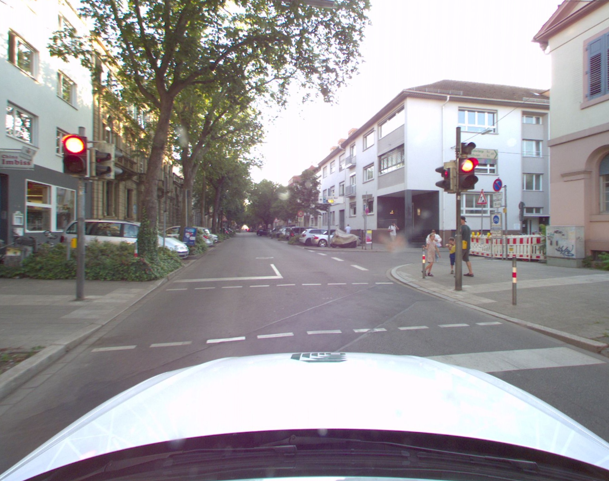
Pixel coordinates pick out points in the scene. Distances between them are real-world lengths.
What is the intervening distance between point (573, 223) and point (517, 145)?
1581 centimetres

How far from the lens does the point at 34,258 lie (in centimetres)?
929

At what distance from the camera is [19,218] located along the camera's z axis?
44.8ft

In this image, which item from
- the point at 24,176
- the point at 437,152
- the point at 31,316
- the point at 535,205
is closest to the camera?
the point at 31,316

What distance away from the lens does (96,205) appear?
2020 centimetres

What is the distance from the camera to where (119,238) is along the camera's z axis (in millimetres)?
13079

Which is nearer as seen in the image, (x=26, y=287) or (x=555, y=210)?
(x=26, y=287)

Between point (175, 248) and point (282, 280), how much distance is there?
6.07 m

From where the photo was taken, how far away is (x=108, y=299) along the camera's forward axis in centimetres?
711

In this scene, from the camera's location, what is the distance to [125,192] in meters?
25.4

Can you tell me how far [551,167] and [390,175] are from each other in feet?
46.6

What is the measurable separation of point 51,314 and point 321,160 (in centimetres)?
4215

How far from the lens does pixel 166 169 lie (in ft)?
125

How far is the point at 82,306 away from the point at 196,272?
16.9ft

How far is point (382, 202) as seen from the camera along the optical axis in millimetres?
28388

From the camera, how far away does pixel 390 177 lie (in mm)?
25854

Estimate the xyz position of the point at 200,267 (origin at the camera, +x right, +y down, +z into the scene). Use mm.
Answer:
(-3950, 993, 12996)

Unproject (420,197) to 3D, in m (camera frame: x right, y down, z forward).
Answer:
(9.22, -3.41, 26.05)

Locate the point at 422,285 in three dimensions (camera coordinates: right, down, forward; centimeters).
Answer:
(310, 115, 873)

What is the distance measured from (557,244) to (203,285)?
12.0 m

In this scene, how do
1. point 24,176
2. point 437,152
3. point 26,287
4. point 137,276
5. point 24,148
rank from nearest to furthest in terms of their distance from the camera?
point 26,287
point 137,276
point 24,148
point 24,176
point 437,152

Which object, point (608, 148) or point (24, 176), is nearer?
point (608, 148)

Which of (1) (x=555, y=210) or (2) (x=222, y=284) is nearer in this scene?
(2) (x=222, y=284)
